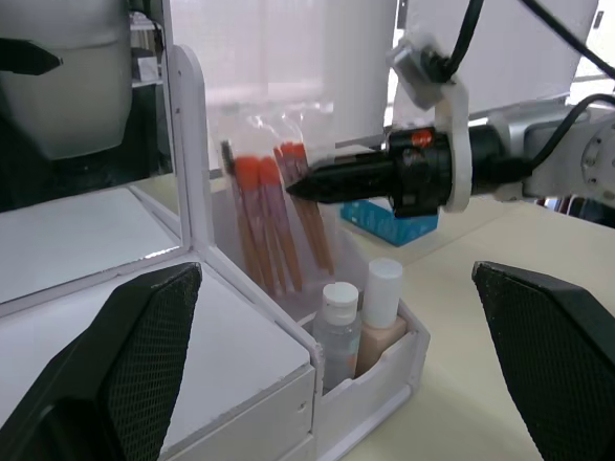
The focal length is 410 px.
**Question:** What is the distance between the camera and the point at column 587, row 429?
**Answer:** 2.5 inches

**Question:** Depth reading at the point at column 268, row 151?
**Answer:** 11.0 inches

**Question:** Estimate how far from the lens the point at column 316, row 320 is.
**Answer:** 10.3 inches

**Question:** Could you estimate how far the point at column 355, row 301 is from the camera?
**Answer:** 10.1 inches

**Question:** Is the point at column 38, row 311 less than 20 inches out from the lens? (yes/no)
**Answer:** Yes

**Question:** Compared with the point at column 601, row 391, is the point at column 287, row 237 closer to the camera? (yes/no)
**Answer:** No

